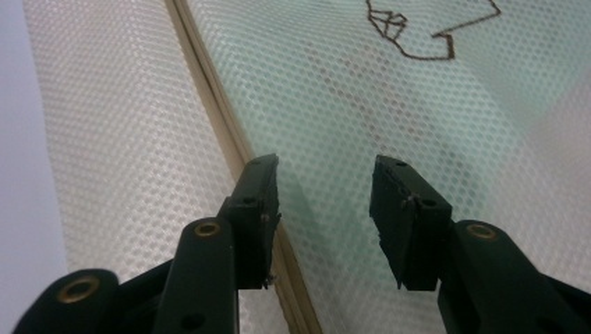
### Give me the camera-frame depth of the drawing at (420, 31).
17.3 centimetres

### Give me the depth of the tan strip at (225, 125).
14.0 centimetres

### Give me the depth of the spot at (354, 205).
11.5 centimetres

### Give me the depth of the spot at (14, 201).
14.2 centimetres

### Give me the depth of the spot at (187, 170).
12.0 centimetres

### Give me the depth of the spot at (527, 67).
16.9 centimetres

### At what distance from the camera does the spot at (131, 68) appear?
15.6 centimetres

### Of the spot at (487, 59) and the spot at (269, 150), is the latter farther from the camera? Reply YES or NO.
NO

